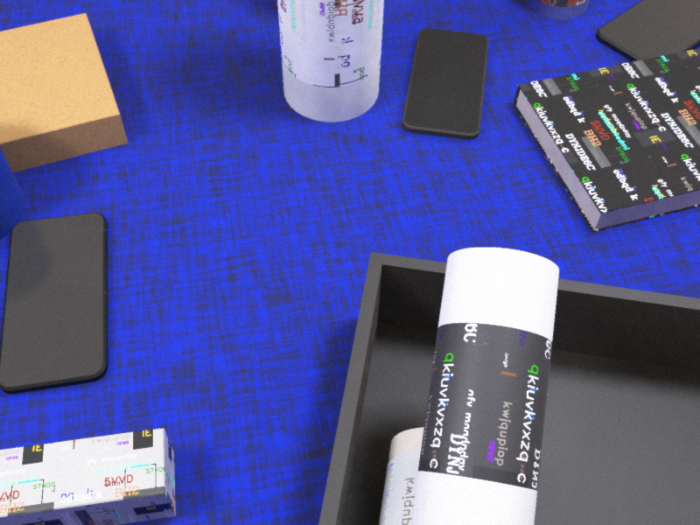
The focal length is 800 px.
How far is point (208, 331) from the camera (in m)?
0.579
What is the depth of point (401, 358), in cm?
56.5
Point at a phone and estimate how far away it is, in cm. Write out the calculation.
Location: (446, 84)
Edges: (409, 78), (484, 88)
Apparent size = √((484 - 409)² + (88 - 78)²) = 76 px
True size ≈ 6.9 cm
Distance = focal length · true size / apparent size = 800 · 6.9 / 76 = 72.6 cm
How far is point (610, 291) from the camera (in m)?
0.514
